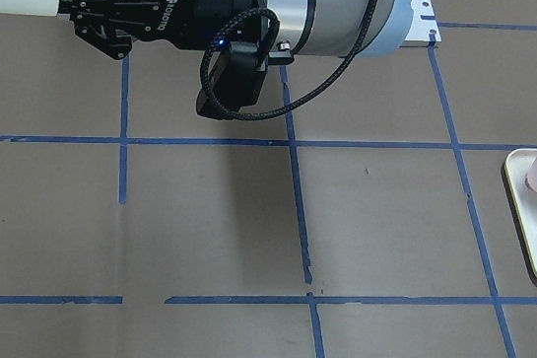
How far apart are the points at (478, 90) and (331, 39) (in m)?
0.555
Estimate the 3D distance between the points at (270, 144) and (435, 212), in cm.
24.3
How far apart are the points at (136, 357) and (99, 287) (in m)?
0.101
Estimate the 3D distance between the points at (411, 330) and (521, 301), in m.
0.153
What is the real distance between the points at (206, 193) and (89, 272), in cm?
19.3
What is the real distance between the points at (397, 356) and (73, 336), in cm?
39.2
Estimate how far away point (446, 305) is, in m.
0.866
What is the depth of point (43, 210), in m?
0.908
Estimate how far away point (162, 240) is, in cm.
89.5
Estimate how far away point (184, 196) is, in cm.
93.0
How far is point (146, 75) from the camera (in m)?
1.028
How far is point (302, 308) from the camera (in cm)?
85.9
